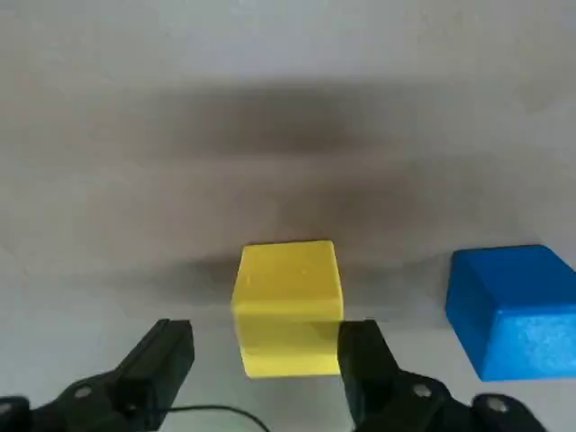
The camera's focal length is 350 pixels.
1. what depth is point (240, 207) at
18.2 centimetres from the camera.
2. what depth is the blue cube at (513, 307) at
15.1 centimetres from the camera.
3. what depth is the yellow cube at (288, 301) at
14.7 centimetres from the camera.
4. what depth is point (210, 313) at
21.6 centimetres from the camera.
